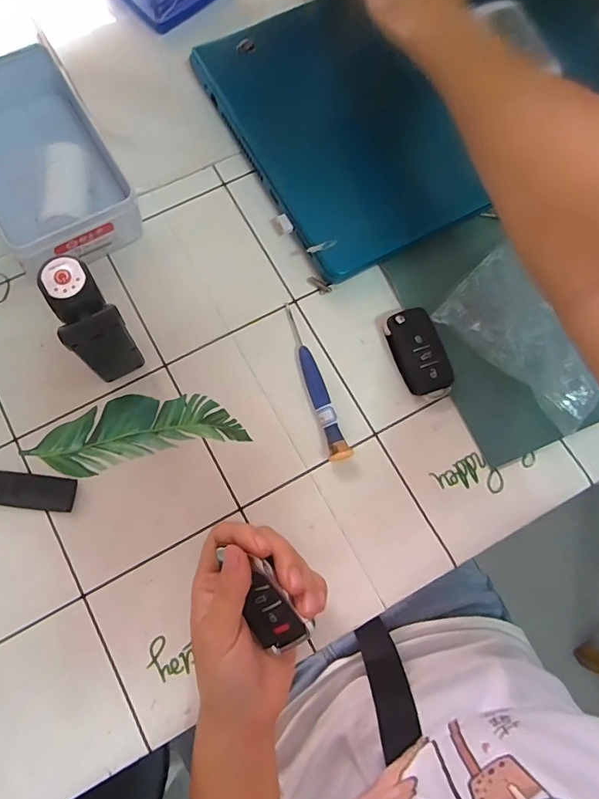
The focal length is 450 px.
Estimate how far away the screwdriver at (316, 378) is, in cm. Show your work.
Opposite edges: (289, 308), (342, 460)
Real size across the view: about 12.0 cm
Size in pixels = sqrt((342 - 289)^2 + (460 - 308)^2) = 161 px
Depth = focal length * real size / size in pixels = 450 * 12.0 / 161 = 33.5 cm
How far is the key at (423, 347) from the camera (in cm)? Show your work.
Opposite edges: (401, 310), (437, 397)
Real size across the view: about 7.1 cm
Size in pixels = sqrt((437 - 401)^2 + (397 - 310)^2) = 94 px
Depth = focal length * real size / size in pixels = 450 * 7.1 / 94 = 34.0 cm
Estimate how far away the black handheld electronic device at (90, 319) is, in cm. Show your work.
Opposite edges: (52, 258), (118, 379)
Real size across the view: about 8.9 cm
Size in pixels = sqrt((118 - 52)^2 + (379 - 258)^2) = 138 px
Depth = focal length * real size / size in pixels = 450 * 8.9 / 138 = 29.0 cm
